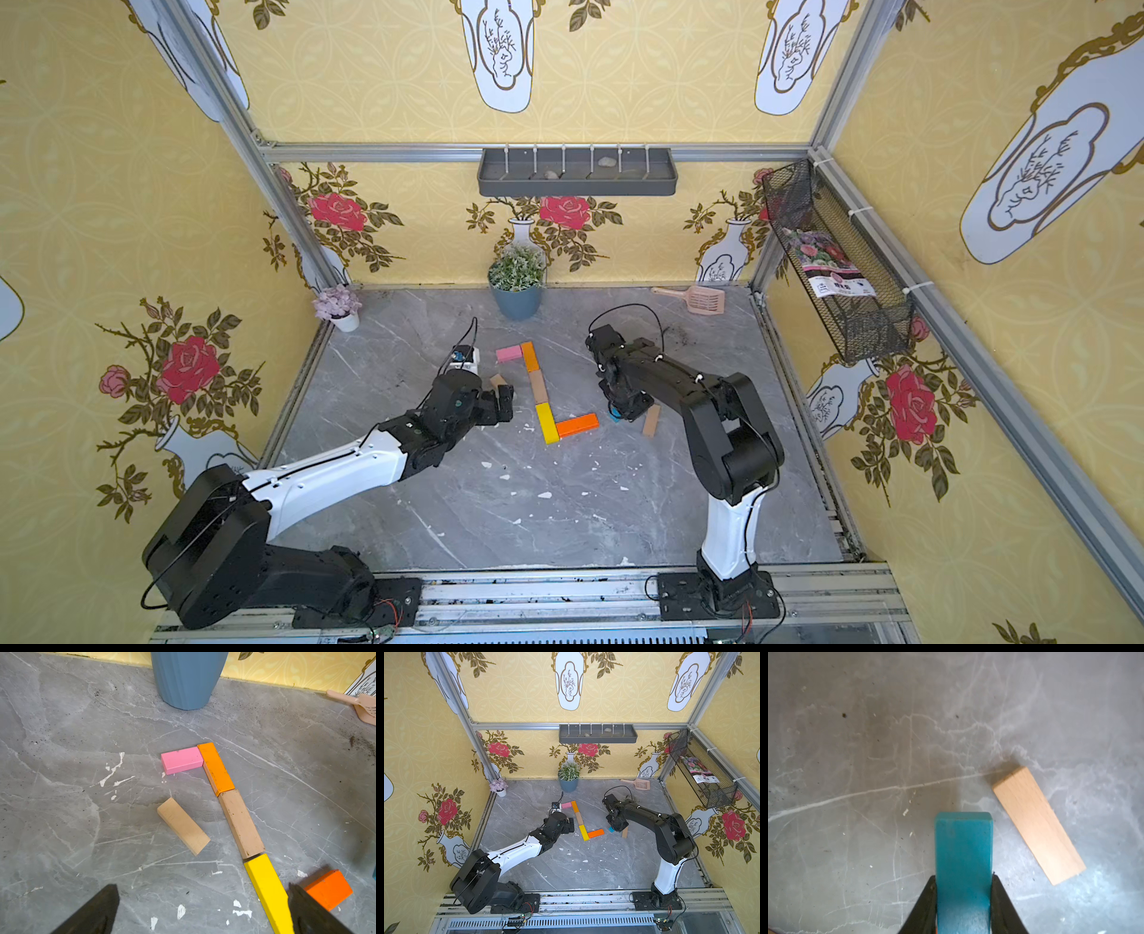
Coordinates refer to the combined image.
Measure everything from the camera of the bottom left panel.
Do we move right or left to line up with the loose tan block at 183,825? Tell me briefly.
Left, that's it.

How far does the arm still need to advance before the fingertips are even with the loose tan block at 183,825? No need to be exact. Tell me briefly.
Around 119 mm forward.

